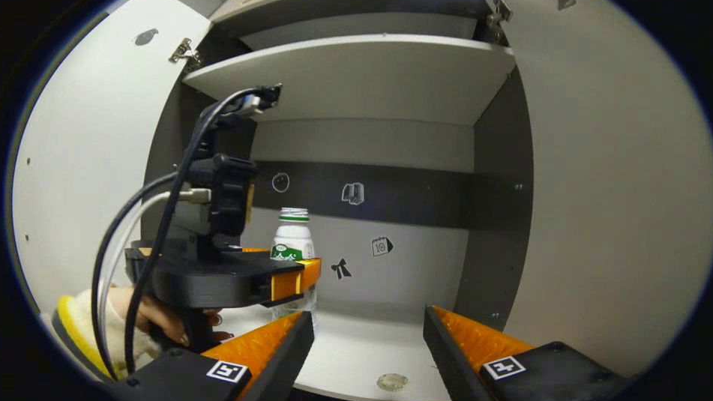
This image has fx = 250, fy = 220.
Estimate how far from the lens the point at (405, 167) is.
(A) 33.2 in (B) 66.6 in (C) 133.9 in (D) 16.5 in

(D) 16.5 in

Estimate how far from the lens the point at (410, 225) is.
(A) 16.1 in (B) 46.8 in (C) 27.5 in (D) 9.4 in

(A) 16.1 in

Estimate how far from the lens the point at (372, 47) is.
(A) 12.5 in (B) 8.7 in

(B) 8.7 in

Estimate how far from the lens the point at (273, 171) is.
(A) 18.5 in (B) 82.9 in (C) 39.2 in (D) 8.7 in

(A) 18.5 in

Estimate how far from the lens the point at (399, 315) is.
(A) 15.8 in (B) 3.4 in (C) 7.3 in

(A) 15.8 in

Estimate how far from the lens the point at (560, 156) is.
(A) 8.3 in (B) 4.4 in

(B) 4.4 in

